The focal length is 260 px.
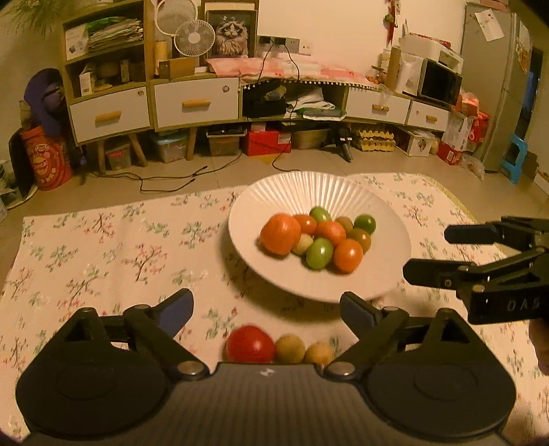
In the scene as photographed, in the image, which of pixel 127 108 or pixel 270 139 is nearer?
pixel 127 108

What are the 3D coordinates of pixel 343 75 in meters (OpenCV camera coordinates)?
(0.388, -0.803, 1.068)

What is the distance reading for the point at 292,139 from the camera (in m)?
1.263

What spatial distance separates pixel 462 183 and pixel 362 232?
63.13 inches

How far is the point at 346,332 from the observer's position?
223 millimetres

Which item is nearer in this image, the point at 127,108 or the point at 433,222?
the point at 433,222

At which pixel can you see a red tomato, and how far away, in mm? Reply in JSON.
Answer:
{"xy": [250, 344], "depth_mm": 184}

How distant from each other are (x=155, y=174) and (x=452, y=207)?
1.102 metres

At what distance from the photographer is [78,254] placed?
0.264 meters

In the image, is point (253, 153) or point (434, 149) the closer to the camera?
point (253, 153)

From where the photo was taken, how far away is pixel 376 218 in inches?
12.27

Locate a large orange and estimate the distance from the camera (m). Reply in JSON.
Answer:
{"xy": [280, 234], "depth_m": 0.246}

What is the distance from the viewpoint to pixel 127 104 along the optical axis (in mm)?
848

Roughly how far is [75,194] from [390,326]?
127.1cm

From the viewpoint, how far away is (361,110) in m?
1.179

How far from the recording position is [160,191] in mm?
960

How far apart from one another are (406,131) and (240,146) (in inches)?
41.36

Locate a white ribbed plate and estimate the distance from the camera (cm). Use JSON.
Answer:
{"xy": [295, 192], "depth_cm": 34.2}

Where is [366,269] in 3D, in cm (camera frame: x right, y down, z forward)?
(10.6, 3.6, 25.8)

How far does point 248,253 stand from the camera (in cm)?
24.5
